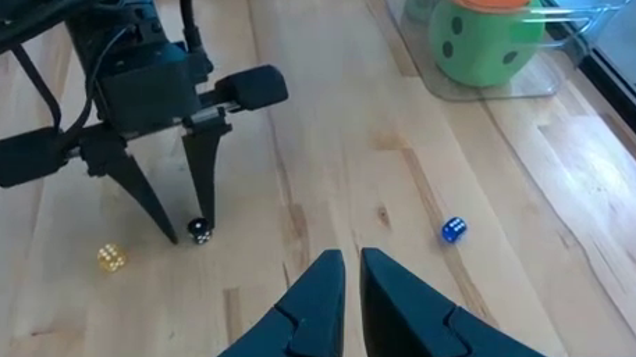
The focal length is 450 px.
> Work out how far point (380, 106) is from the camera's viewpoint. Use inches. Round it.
17 inches.
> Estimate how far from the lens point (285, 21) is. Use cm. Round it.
52 centimetres.
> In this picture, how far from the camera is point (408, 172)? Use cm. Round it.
39 centimetres.
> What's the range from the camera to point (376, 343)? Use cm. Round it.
9 centimetres.
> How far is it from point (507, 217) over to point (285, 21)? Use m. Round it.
0.32 metres.
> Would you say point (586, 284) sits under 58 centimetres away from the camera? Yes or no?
Yes.
